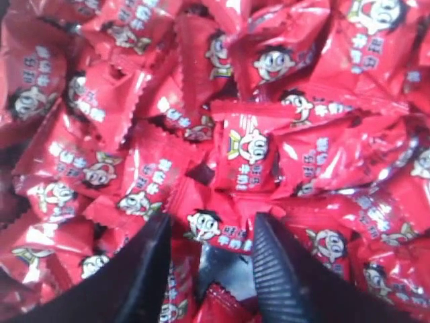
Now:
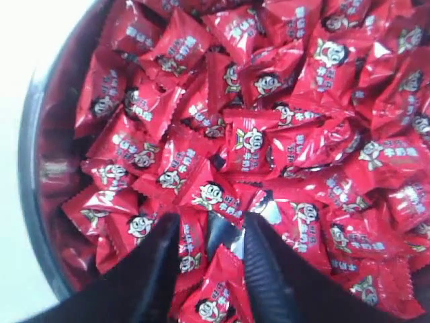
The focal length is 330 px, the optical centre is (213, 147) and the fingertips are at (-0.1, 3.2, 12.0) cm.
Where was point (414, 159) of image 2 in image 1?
out of view
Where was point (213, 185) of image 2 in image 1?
[204, 214]
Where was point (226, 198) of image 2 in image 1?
[226, 229]
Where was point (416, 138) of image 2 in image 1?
out of view
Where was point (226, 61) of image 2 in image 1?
[208, 29]
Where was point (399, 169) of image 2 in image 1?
out of view
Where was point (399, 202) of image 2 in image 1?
out of view
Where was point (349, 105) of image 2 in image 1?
[401, 93]
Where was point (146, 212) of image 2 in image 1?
[105, 249]
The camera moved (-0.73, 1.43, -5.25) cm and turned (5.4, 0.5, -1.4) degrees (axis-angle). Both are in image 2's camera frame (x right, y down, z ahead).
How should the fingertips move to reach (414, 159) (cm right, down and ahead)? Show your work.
Match in image 1: out of view, so can't triangulate
Estimated depth: about 15.0 cm
Right of the camera = (x - centre x) * depth / focal length = (414 - 213) * 15.0 / 330 = 9.1 cm
Down from the camera = (y - centre y) * depth / focal length = (159 - 147) * 15.0 / 330 = 0.5 cm
Offset = (right, down, depth) - fingertips = (9.1, 0.5, 15.0) - (-0.1, 3.2, 12.0) = (9.2, -2.7, 3.0) cm
Would closing now pinch that exact spot? no
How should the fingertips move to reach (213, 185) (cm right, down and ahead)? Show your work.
Match in image 1: (204, 214)
Lens distortion: small
With the camera's turn undone = (204, 214) rotated by (-5.4, -0.5, 1.4) degrees = (199, 247)
Disparity in y = 247 - 185 = 62 px
Pixels from centre = 247 - 147 = 100 px
Depth = (focal length * move down - pixels from centre * move ahead) / disparity = (330 * 1.43 - 100 * (-5.25)) / 62 = (471.9 - (-525)) / 62 = 996.9 / 62 = 16.1 cm
Right of the camera = (x - centre x) * depth / focal length = (213 - 213) * 16.1 / 330 = 0.0 cm
Down from the camera = (y - centre y) * depth / focal length = (185 - 147) * 16.1 / 330 = 1.9 cm
Offset = (right, down, depth) - fingertips = (0.0, 1.9, 16.1) - (-0.1, 3.2, 12.0) = (0.1, -1.3, 4.1) cm
Would closing now pinch that exact spot? no
